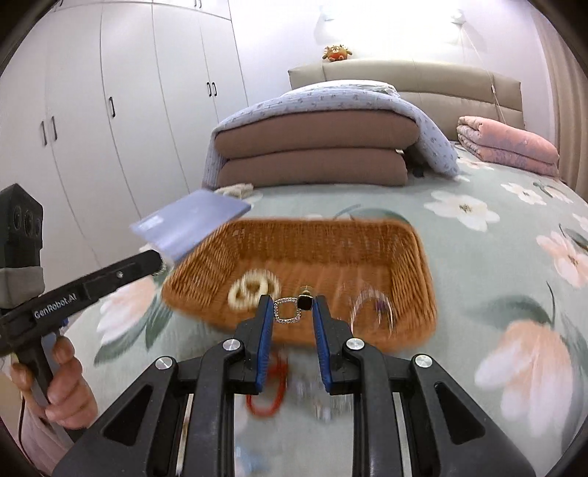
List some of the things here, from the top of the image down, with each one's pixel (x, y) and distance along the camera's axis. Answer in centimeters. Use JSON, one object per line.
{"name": "brown folded cushion", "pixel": [374, 129], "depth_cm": 52.3}
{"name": "brown folded cushion", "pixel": [382, 167], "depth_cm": 55.2}
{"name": "purple notebook", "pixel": [175, 230], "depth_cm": 44.3}
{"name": "brown wicker basket", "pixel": [338, 259], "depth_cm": 31.2}
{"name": "silver bangle", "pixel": [369, 294], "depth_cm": 24.0}
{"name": "red bracelet", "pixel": [279, 370], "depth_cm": 19.8}

